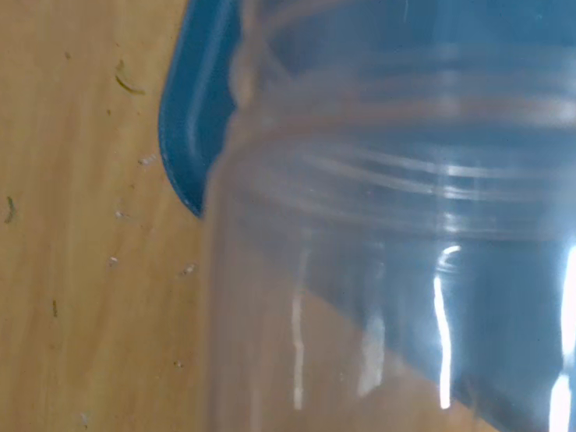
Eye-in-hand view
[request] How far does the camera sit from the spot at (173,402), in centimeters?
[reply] The spot at (173,402) sits about 27.3 centimeters away.
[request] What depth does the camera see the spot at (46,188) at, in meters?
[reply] It's roughly 0.312 meters from the lens.
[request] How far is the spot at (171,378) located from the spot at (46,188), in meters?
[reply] Around 0.109 meters, point to point.
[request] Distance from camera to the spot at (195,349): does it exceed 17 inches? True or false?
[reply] false
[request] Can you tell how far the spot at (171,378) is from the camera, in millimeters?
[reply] Looks like 272 millimeters.
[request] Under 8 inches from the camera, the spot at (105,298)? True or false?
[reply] false
